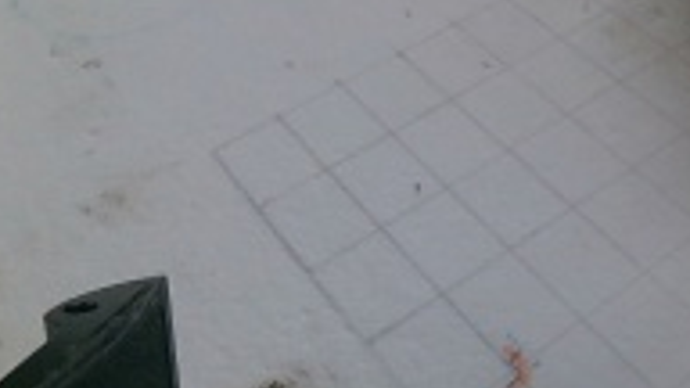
[INFO] camera depth of pixel (627, 292): 16.2 cm.
[INFO] nearer the camera, pixel (494, 152) or pixel (80, 55): Pixel (494, 152).
[INFO] lens-to-pixel (461, 177) distance: 19.0 cm.
